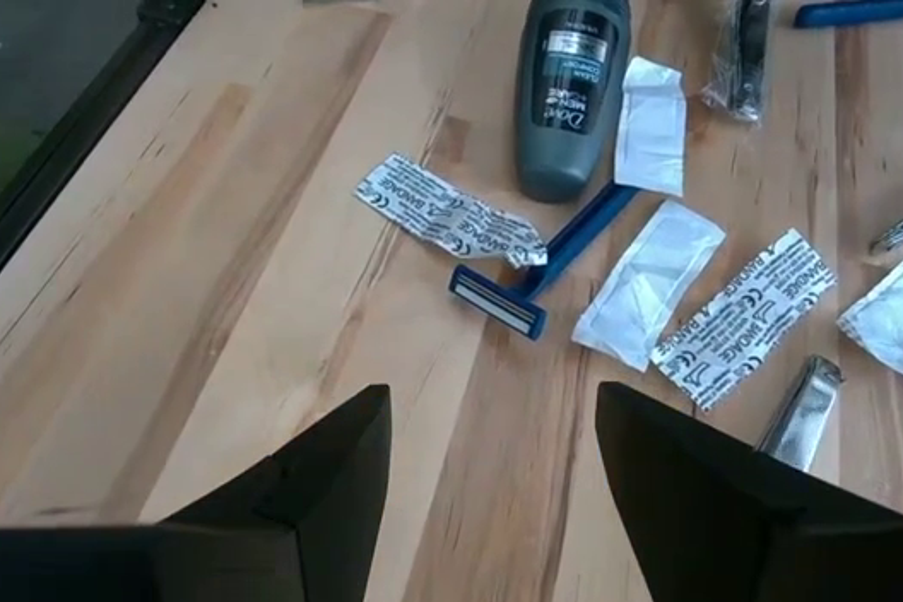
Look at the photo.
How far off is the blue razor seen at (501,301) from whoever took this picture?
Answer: Around 19.5cm
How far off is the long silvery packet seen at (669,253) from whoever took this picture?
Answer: Around 22.1cm
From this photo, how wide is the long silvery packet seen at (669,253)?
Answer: Around 2.7cm
